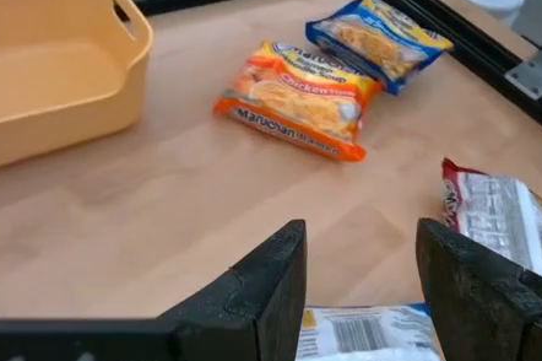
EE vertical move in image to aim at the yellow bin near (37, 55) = up
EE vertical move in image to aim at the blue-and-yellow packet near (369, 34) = up
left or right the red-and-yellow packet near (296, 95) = left
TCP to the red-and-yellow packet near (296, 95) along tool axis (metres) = 0.26
